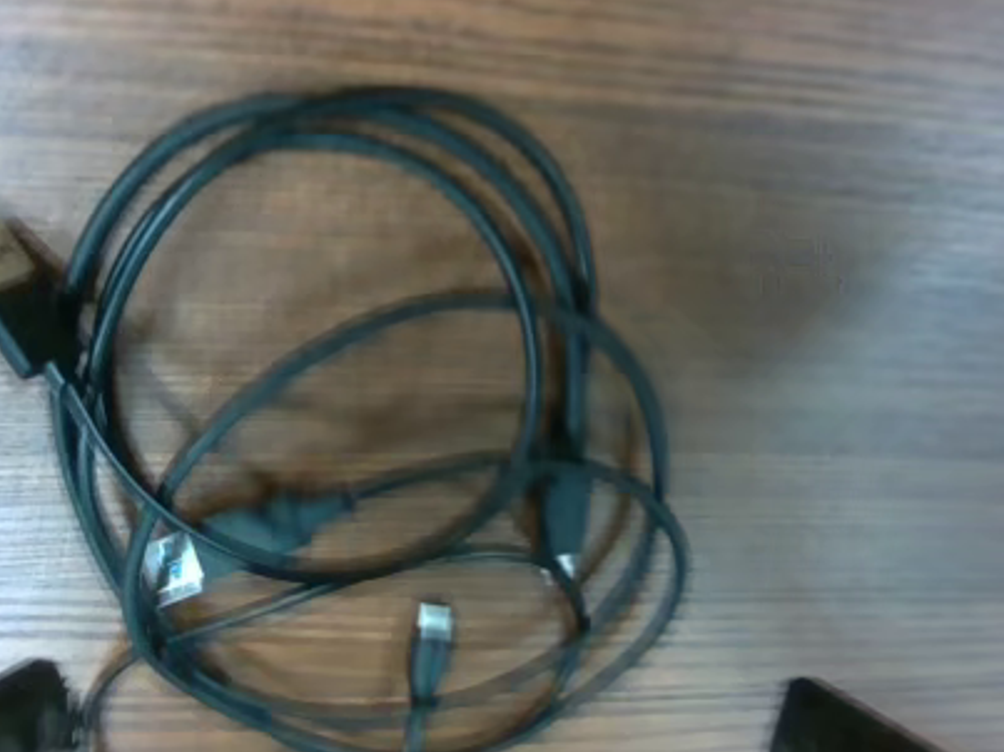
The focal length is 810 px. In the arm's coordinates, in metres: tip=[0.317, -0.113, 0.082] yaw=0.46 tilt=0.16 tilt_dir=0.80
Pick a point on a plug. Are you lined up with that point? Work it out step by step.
Plug: at (8, 265)
Going straight down, the gripper lands at: (364, 410)
Error right in the image ~ -0.068 m
Error up in the image ~ 0.035 m
Image right, in the arm's axes = (cos(yaw), sin(yaw)) = (cos(0.46), sin(0.46)) = (0.896, 0.444)
Image up, in the arm's axes = (-sin(yaw), cos(yaw)) = (-0.444, 0.896)
Move = error right * image right + error up * image up = -0.068 * (0.896, 0.444) + 0.035 * (-0.444, 0.896) = (-0.076, 0.001) m
New position = tip + move = (0.317, -0.113) + (-0.076, 0.001) = (0.241, -0.112) m
Distance to move = sqrt((-0.076)**2 + 0.001**2) = 0.076 m
Lined up (within 0.02 m)? 0.076 >= 0.02, so no
